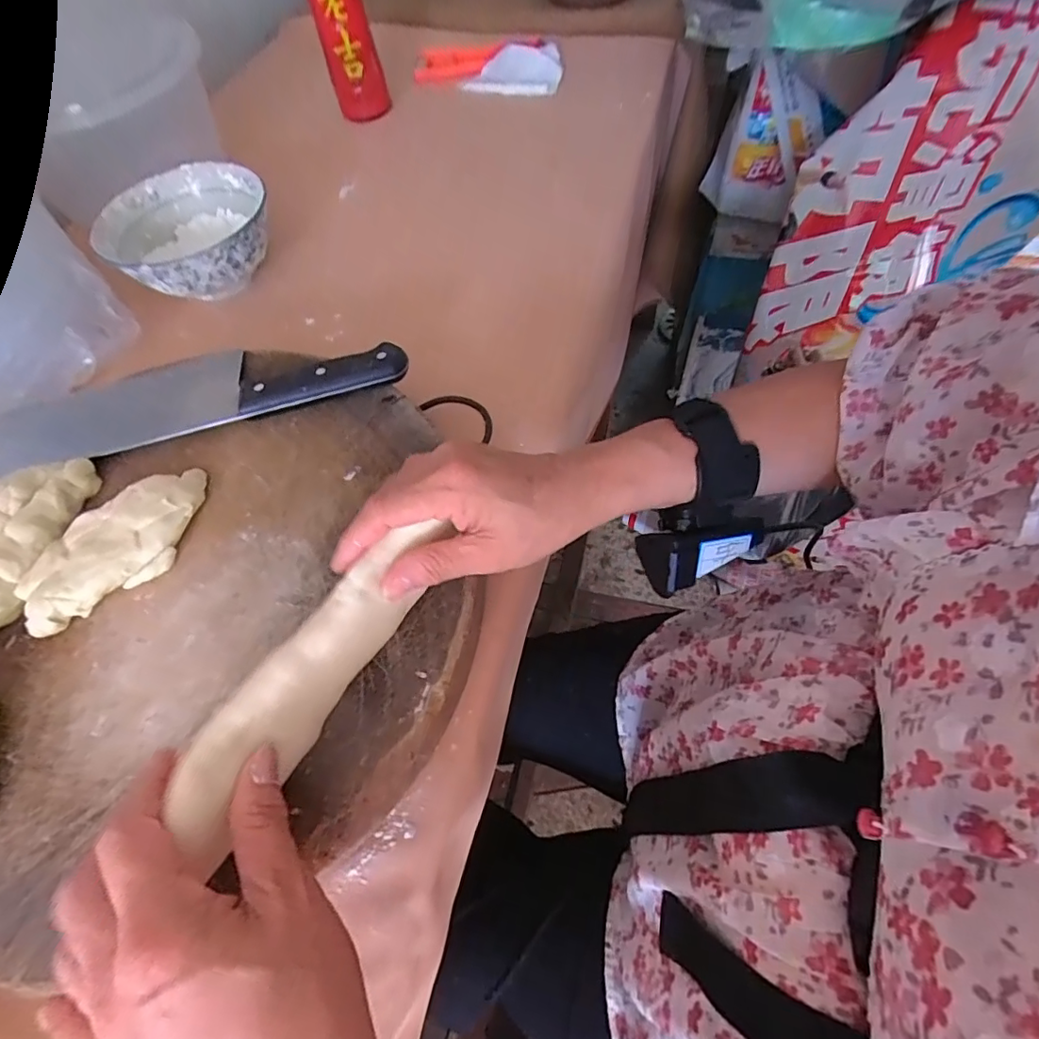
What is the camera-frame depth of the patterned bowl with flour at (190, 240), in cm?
47.9
